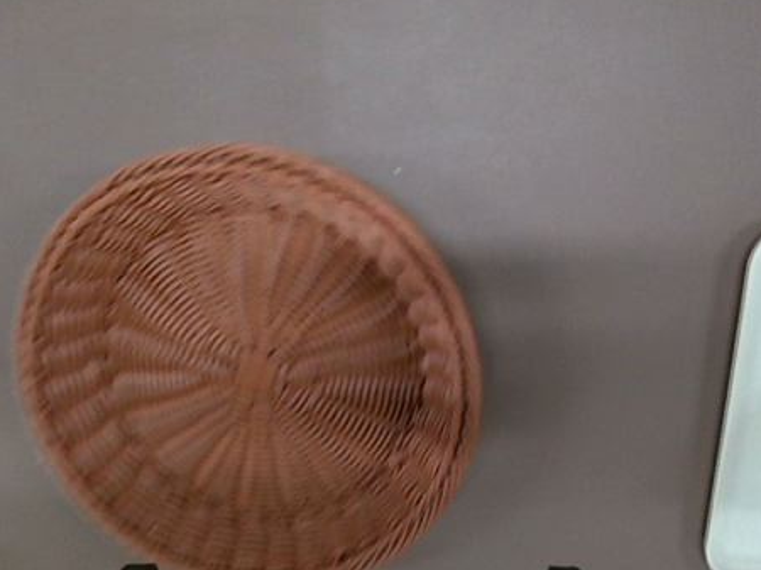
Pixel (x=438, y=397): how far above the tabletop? 0.029 m.
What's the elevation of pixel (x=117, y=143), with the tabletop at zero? 0.000 m.
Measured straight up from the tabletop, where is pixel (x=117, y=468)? 0.026 m.
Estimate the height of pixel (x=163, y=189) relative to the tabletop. 0.039 m.
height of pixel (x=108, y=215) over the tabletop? 0.043 m.
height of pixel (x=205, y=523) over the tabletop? 0.023 m.
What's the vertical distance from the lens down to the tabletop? 0.430 m.
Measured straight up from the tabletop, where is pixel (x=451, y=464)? 0.055 m.
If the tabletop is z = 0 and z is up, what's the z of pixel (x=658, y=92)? 0.000 m.
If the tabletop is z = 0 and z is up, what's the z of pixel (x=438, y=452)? 0.041 m.
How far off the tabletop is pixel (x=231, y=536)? 0.027 m.
